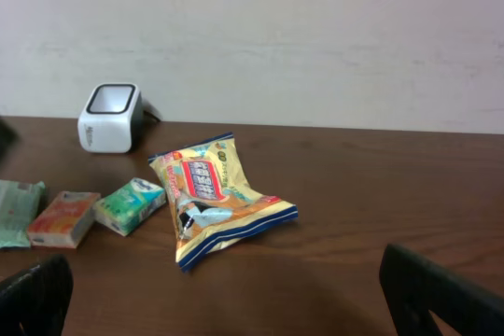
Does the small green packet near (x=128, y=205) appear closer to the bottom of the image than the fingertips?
no

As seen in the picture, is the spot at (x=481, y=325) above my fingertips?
no

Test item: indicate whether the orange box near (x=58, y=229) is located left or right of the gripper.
left

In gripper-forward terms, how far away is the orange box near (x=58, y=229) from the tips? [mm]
187

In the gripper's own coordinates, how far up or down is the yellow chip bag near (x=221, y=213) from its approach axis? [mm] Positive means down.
92

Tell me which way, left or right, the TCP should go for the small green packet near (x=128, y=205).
left

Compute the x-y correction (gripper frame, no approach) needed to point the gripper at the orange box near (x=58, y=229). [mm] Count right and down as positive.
(-171, 119)

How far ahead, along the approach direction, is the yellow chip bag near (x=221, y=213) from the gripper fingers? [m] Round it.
0.18

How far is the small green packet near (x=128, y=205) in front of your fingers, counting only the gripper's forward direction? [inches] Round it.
9

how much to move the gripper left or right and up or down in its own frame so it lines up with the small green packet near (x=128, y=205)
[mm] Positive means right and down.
(-105, 110)

